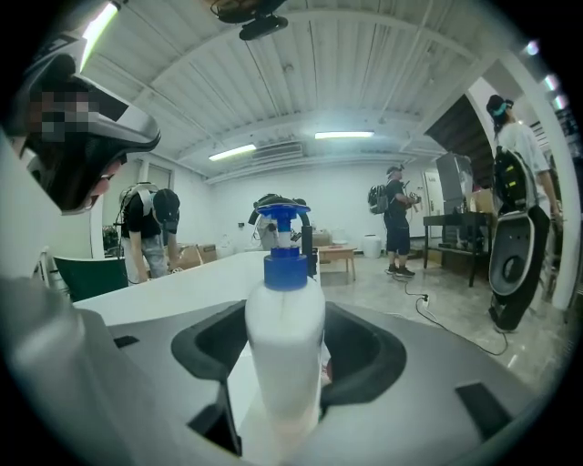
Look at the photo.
The real-world distance between the spot at pixel (346, 183) and the spot at pixel (196, 131) is approximately 3.70 meters.
In this photo, of the spot at pixel (196, 131) and the spot at pixel (197, 159), the more distant one is the spot at pixel (197, 159).
Seen from the camera, the spot at pixel (286, 143) lies at a depth of 2.72 meters.
Checking the spot at pixel (385, 273) against the spot at pixel (379, 258), the one with less depth is the spot at pixel (385, 273).
The picture puts the spot at pixel (393, 245) at a depth of 1.67 meters.
The camera is separated from the spot at pixel (346, 183) by 3.34 meters.
